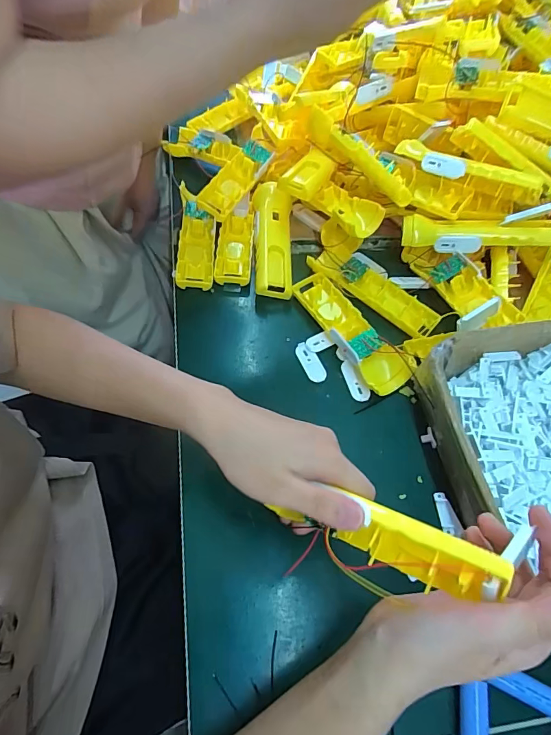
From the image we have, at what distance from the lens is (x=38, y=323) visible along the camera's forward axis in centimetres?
32.4

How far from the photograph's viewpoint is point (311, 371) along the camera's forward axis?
438 millimetres

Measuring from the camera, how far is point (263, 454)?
0.261 m

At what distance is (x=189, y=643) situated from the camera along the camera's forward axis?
305 millimetres

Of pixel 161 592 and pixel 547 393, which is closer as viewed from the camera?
pixel 547 393

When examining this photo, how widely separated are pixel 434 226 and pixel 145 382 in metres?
0.381

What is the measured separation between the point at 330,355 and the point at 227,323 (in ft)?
0.406

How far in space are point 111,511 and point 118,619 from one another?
0.108 metres

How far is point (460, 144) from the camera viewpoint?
19.03 inches

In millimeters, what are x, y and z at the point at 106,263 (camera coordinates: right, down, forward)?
(-213, -129, 523)

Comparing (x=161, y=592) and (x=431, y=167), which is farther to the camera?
(x=431, y=167)

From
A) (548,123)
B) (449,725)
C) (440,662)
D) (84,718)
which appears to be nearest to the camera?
(440,662)

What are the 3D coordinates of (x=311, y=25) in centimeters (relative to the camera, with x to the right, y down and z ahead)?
(2.2, -21.5, 27.4)

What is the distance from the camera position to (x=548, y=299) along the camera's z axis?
0.462 m

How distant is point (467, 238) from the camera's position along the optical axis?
476 mm

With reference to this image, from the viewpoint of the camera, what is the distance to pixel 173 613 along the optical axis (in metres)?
0.400

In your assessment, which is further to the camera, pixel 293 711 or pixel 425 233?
pixel 425 233

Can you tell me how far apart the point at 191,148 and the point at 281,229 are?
0.198 m

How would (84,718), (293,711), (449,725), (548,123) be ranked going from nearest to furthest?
(293,711), (449,725), (84,718), (548,123)

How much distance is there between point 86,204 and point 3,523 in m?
0.356

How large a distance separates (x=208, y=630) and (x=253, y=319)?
310mm

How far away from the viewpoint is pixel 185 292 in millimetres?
489

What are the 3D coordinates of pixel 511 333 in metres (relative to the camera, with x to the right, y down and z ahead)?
(0.213, -0.030, 0.382)
